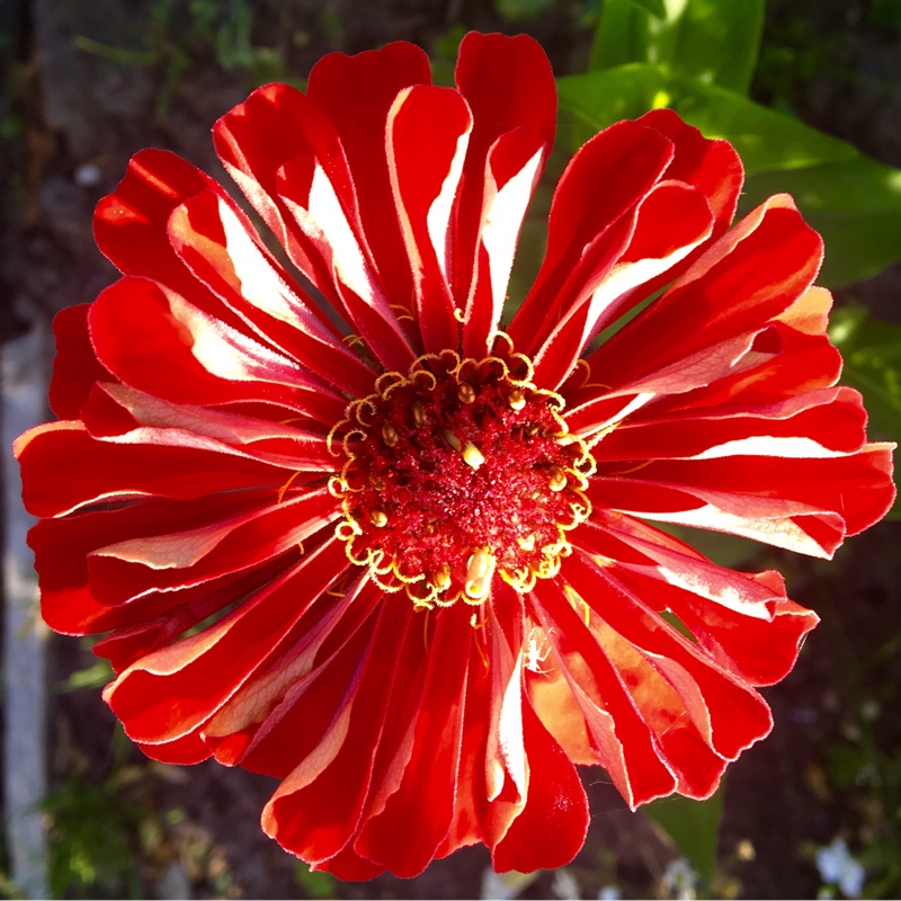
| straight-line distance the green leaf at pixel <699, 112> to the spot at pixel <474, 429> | 4.6 cm |
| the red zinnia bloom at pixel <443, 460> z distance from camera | 12.5 cm |
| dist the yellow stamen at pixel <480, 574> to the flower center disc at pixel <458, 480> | 1.0 cm |
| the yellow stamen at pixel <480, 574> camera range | 12.9 cm |
